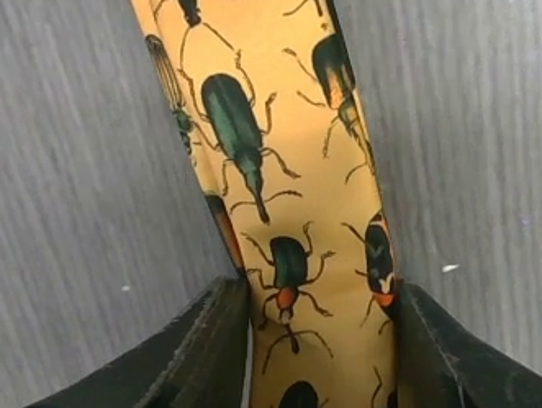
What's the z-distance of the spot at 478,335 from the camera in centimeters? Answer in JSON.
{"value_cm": 14.9}

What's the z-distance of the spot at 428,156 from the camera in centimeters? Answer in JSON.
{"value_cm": 13.7}

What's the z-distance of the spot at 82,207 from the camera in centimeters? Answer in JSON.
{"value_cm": 15.5}

